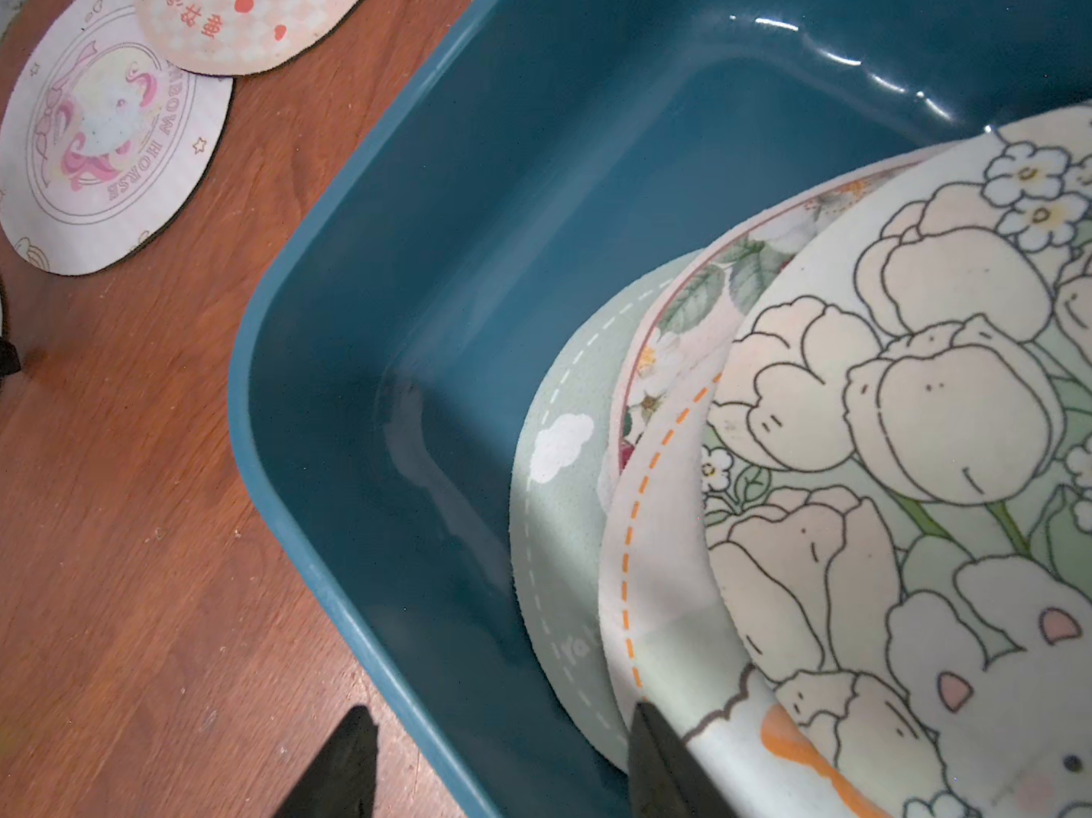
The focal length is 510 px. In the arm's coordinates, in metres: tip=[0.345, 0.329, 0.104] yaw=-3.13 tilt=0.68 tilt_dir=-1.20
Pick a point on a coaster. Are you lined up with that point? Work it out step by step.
Coaster: at (114, 121)
Spot straight below the gripper: (574, 650)
Offset right in the image ~ -0.241 m
Offset up in the image ~ 0.234 m
Image right, in the arm's axes = (cos(yaw), sin(yaw)) = (cos(-3.13), sin(-3.13)) = (-1.000, -0.012)
Image up, in the arm's axes = (-sin(yaw), cos(yaw)) = (0.012, -1.000)
Move = offset right * image right + offset up * image up = -0.241 * (-1.000, -0.012) + 0.234 * (0.012, -1.000) = (0.244, -0.231) m
Goal = tip + move = (0.345, 0.329) + (0.244, -0.231) = (0.589, 0.098) m
Length of the move = sqrt(0.244**2 + (-0.231)**2) = 0.336 m
Lined up (within 0.02 m)? 0.336 >= 0.02, so no
